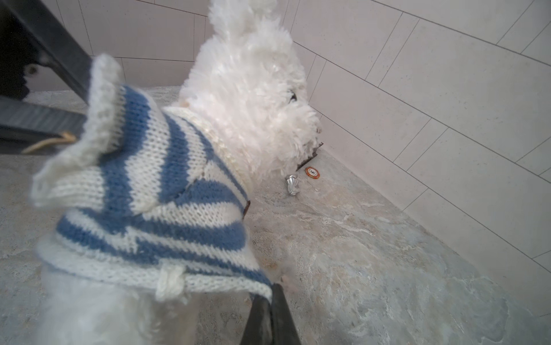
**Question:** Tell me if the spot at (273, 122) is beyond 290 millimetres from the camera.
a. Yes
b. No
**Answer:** b

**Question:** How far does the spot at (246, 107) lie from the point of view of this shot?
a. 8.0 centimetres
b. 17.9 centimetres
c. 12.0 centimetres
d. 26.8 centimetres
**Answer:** c

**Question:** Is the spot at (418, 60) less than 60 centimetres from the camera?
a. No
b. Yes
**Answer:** b

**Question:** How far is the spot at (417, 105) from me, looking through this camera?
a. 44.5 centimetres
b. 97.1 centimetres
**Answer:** a

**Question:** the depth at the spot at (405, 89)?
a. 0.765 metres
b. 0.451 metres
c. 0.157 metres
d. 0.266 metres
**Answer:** b

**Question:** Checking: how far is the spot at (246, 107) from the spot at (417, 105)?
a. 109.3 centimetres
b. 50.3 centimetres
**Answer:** b

